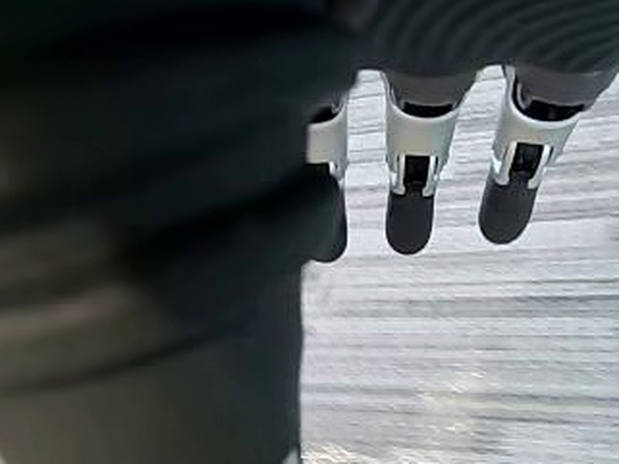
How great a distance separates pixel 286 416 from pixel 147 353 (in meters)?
0.02

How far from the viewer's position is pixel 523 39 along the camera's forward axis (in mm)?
89

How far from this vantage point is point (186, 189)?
0.05m

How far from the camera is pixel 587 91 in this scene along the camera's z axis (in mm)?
115

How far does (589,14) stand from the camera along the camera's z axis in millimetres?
84

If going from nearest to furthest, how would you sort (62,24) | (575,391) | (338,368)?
(62,24)
(575,391)
(338,368)

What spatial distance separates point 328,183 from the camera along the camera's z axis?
66 mm

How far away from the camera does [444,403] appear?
1.799 ft

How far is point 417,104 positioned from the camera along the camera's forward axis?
0.14 meters

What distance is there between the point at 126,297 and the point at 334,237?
1.03 inches

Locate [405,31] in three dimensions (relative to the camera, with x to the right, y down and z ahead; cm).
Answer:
(1.4, -2.8, 8.4)

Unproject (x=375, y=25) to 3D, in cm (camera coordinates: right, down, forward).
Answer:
(0.9, -2.8, 8.3)

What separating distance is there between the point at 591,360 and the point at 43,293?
1.816ft

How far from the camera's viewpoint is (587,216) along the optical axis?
22.51 inches

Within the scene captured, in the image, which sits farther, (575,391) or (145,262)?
(575,391)

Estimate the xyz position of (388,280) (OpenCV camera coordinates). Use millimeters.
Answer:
(86, 53, 626)

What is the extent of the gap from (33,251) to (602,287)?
576 mm

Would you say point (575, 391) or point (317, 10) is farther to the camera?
point (575, 391)

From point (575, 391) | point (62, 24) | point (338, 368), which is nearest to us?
point (62, 24)

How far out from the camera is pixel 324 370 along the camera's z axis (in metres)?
0.61

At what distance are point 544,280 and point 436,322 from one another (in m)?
0.12

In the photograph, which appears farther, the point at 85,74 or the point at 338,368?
the point at 338,368

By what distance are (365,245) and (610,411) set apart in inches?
11.86
